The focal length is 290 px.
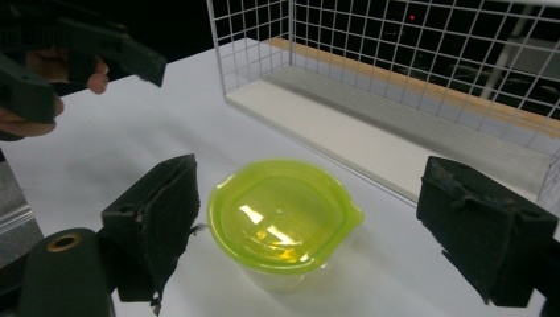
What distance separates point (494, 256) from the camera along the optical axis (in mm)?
65

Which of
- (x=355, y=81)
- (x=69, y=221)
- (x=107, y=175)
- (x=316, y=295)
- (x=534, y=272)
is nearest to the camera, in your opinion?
(x=534, y=272)

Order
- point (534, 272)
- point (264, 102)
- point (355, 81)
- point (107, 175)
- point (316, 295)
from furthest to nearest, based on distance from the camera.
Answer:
point (355, 81) > point (264, 102) > point (107, 175) > point (316, 295) > point (534, 272)

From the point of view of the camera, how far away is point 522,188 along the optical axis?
0.283 meters

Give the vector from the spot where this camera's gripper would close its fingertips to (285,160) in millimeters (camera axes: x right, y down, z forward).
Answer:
(-3, -5, 136)

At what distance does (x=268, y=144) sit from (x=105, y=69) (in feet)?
0.636

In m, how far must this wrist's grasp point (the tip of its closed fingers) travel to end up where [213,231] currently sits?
0.108

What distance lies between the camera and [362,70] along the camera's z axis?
517 millimetres

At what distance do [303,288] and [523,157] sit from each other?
0.289 m

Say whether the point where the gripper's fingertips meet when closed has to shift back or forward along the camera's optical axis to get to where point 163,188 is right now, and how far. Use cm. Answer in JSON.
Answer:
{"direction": "back", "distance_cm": 3.9}

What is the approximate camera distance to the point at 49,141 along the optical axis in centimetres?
38.2

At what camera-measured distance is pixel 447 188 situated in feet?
0.264

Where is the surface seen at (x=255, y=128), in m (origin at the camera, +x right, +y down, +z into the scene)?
(-0.033, -0.040, 0.397)

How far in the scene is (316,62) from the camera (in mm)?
530

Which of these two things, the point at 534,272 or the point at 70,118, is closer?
the point at 534,272

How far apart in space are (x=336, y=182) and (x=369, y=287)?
0.087 meters

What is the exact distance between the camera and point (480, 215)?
2.71 inches

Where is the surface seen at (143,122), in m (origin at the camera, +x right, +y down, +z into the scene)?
(-0.197, -0.052, 0.414)

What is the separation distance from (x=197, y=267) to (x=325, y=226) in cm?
11.9

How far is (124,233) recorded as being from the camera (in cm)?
6.3

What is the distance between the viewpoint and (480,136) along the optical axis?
0.348m

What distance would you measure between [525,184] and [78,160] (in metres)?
0.500

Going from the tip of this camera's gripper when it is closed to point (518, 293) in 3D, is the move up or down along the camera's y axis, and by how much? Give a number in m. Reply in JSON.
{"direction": "down", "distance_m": 0.025}

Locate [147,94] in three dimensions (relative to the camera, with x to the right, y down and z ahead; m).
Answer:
(-0.221, -0.107, 0.478)

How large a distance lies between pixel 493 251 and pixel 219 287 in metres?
0.206

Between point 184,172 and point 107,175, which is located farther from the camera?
point 107,175
